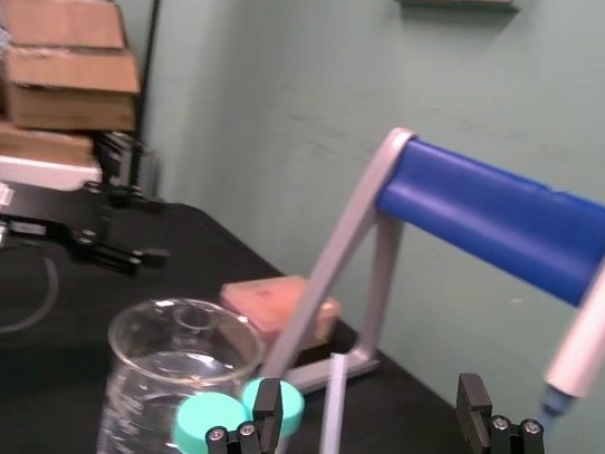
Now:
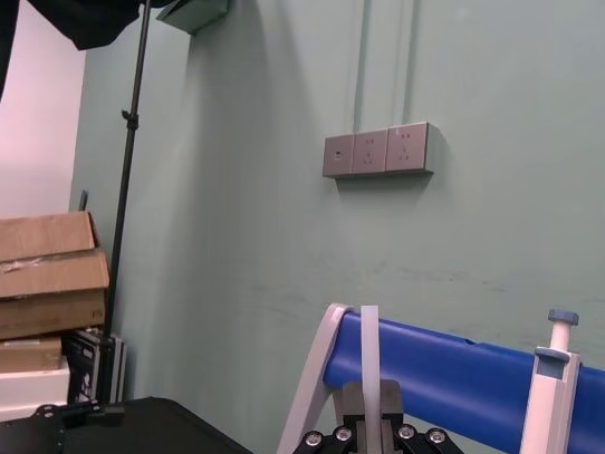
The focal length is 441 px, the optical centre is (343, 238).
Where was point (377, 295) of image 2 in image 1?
hidden
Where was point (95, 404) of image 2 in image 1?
[137, 190]
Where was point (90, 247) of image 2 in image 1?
[119, 46]
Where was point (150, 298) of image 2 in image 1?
[179, 111]
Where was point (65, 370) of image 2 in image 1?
[94, 169]
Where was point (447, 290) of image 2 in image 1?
[499, 148]
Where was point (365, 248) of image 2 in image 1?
[419, 89]
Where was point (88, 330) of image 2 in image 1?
[116, 134]
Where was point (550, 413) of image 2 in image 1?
out of view
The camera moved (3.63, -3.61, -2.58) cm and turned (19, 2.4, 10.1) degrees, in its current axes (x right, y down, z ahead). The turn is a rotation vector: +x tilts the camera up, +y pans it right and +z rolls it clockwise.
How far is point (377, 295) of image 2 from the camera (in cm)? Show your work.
Same point in image 1: hidden, so can't triangulate
Estimated depth ≈ 88.1 cm
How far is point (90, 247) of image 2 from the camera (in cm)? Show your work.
Same point in image 1: (119, 46)
Lens distortion: small
Without the rotation = (119, 46) rotated by (-19, -2.4, -10.1) degrees = (95, 241)
Parallax in y = 241 - 247 = -6 px, too small to triangulate
Estimated depth ≈ 173.2 cm
